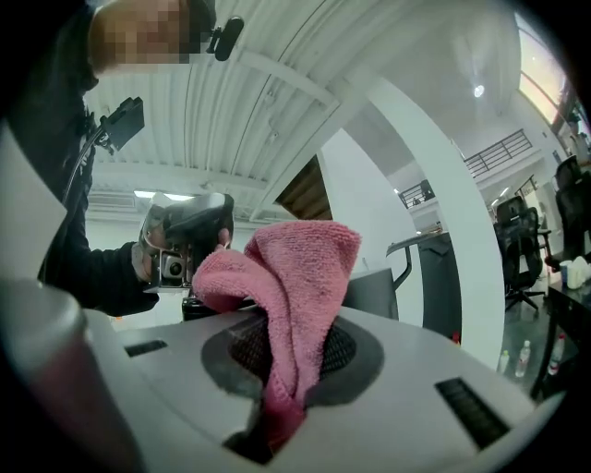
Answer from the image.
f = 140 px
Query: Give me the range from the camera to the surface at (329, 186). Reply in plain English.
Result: Approximately 1.45 metres.
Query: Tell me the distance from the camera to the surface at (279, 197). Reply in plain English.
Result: The camera is 2.77 metres from the surface at (279, 197).
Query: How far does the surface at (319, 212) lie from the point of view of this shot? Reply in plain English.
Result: 2.79 metres or so.
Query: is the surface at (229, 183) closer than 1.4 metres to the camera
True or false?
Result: false
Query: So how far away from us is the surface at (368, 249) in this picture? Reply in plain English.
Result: 1.41 metres.
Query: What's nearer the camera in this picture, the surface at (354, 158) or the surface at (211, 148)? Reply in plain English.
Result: the surface at (211, 148)
